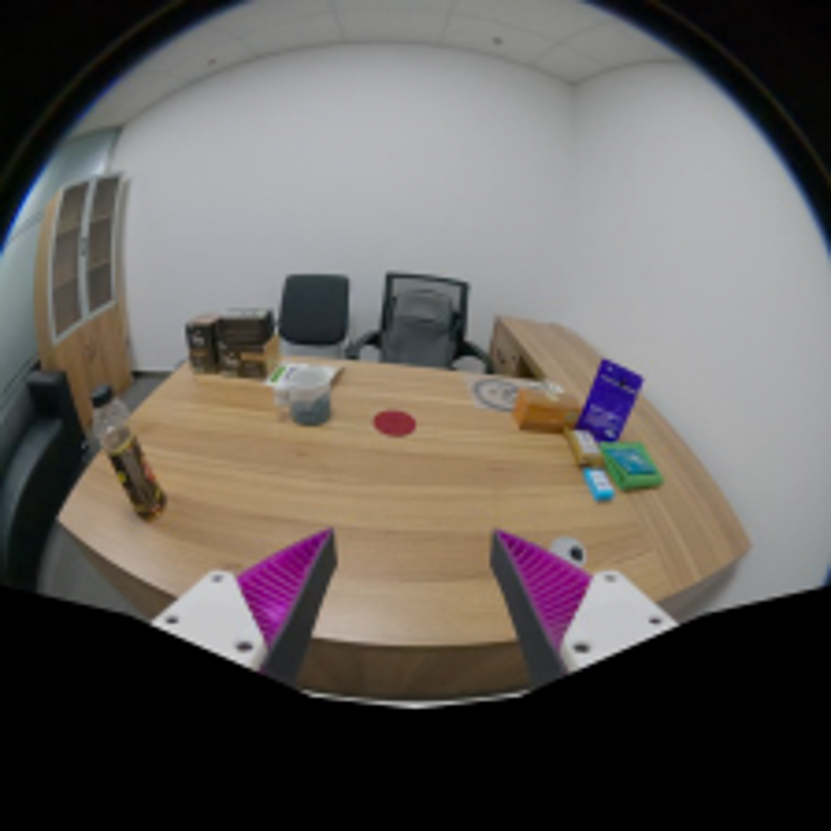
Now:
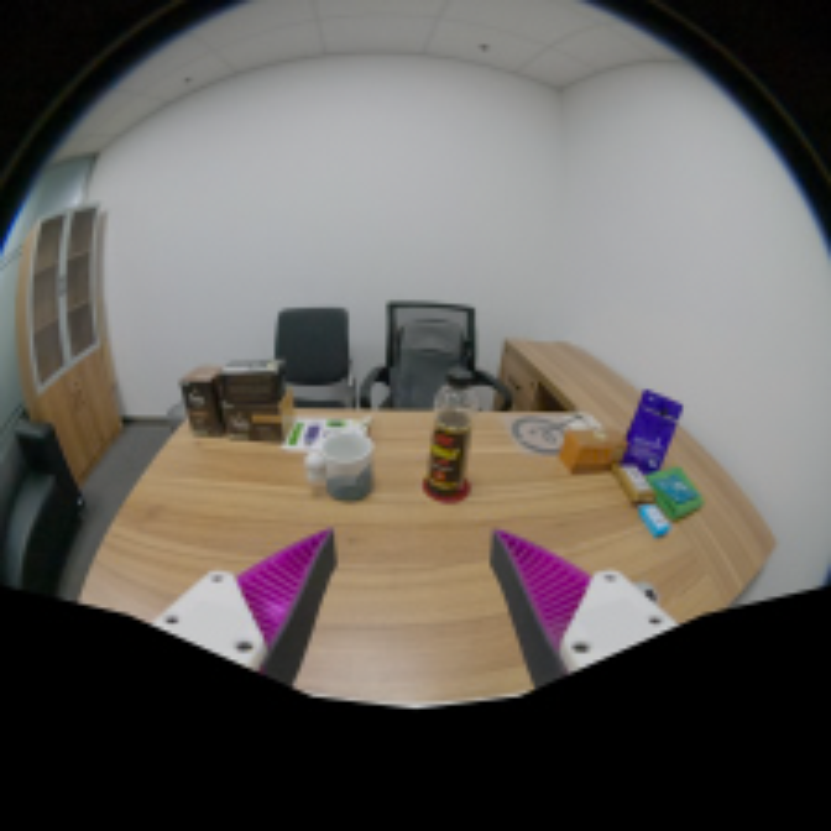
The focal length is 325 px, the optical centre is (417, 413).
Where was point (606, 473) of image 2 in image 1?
[558, 434]
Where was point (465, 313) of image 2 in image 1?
[458, 287]
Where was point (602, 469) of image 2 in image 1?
[554, 430]
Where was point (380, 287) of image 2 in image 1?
[383, 261]
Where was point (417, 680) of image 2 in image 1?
hidden
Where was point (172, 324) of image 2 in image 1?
[186, 284]
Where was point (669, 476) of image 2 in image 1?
[627, 449]
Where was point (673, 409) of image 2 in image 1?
[632, 381]
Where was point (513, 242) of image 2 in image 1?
[516, 226]
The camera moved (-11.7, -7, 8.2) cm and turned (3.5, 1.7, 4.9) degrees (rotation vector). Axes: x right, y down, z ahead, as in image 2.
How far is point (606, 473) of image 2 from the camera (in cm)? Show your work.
Same point in image 1: (558, 434)
Lens distortion: too large to triangulate
Depth ≈ 66.2 cm
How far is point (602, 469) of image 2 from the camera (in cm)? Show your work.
Same point in image 1: (554, 430)
Lens distortion: too large to triangulate
Depth ≈ 66.4 cm
